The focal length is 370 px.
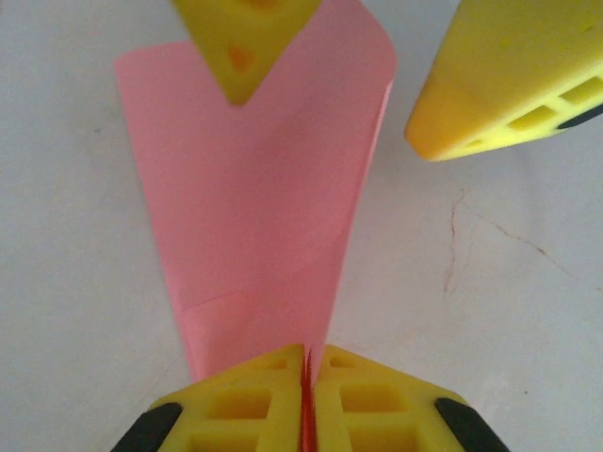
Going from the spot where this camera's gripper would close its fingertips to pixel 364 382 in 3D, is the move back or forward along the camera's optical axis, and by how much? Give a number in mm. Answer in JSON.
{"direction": "back", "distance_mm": 23}

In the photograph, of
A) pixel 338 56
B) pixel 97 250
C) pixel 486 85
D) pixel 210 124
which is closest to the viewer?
pixel 486 85

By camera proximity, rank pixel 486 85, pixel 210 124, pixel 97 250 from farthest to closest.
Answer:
1. pixel 210 124
2. pixel 97 250
3. pixel 486 85

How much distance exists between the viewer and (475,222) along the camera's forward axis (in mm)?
136

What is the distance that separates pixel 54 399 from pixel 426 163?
0.462 feet

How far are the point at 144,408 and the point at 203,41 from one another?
0.089 m

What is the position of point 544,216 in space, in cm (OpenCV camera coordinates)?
(9.4, -0.4, 14.3)

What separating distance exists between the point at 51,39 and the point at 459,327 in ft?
0.601

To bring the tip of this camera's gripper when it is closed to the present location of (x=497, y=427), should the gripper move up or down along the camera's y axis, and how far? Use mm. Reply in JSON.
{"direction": "down", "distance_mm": 24}

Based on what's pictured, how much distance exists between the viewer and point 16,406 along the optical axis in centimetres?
9.1

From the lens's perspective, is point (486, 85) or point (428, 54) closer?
point (486, 85)

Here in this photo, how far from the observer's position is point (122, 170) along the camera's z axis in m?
0.123

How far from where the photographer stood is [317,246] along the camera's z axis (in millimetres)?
122

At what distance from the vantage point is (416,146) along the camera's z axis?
0.110 meters

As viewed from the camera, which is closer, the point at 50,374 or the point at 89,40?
the point at 50,374

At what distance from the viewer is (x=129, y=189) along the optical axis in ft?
0.396

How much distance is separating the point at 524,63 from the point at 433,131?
0.029 m

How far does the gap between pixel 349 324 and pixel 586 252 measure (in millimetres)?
99

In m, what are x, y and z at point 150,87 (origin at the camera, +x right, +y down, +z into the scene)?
(-0.057, -0.052, 0.138)

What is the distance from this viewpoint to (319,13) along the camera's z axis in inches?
6.48

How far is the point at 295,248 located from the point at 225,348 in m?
0.037

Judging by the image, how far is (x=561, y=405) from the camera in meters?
0.112

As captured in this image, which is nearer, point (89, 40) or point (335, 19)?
point (89, 40)

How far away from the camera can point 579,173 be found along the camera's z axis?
0.156 m

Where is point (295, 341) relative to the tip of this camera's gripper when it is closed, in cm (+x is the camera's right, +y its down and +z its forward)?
(-0.3, -0.1, 1.4)

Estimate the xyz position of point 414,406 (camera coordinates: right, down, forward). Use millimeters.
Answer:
(19, 30, 62)

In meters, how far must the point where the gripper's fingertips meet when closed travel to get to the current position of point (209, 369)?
0.028
